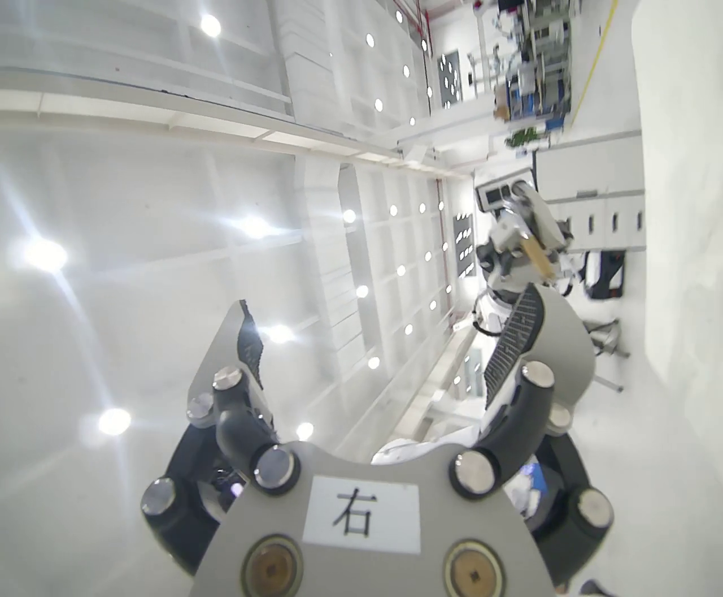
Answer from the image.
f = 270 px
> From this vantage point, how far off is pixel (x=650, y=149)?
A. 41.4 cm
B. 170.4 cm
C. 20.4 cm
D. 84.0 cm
A
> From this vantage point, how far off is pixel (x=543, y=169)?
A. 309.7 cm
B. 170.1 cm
B
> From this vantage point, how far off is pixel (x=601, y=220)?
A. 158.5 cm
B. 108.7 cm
A
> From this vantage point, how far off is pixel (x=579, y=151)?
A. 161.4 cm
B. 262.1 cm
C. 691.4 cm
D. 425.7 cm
A
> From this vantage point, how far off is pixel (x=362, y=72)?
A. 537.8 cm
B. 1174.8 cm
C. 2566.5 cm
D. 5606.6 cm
A
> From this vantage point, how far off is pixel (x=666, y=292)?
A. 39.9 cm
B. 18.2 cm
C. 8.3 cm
A
